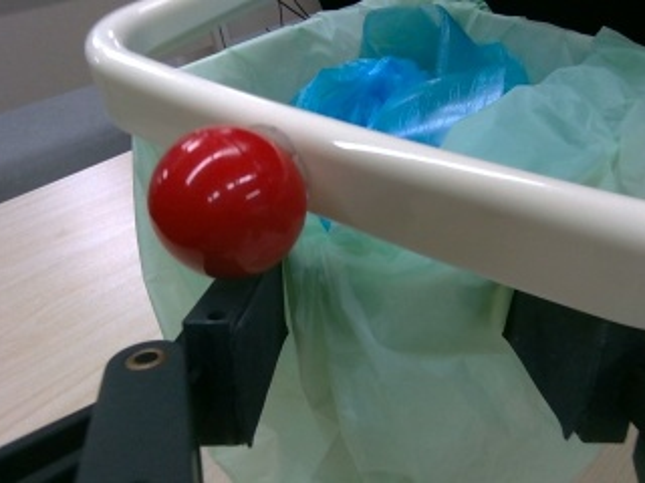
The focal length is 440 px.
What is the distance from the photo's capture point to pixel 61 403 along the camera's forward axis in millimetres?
248

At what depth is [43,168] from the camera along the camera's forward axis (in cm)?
174.1

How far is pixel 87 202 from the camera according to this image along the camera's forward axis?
38.5cm

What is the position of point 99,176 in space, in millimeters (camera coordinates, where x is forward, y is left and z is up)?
(413, 200, 59)

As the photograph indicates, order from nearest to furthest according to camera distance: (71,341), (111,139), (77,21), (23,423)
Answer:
(23,423)
(71,341)
(77,21)
(111,139)

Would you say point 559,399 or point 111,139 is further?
point 111,139

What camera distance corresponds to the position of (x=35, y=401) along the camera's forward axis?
25.1 centimetres

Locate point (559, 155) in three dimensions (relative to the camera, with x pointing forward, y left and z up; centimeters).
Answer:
(10.6, -6.0, 2.2)

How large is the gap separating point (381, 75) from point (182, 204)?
13.9 cm

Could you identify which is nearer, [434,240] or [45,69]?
[434,240]

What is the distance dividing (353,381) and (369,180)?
60 mm

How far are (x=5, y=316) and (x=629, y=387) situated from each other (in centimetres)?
34.6

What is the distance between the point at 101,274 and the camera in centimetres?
31.8

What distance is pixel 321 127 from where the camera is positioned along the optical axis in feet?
0.256

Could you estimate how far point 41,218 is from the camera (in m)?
0.376

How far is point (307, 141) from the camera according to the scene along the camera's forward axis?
78mm

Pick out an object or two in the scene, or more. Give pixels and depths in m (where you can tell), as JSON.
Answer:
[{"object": "red ball", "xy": [228, 202], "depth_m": 0.070}, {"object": "green bag", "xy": [410, 371]}]

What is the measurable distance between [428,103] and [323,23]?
0.259ft
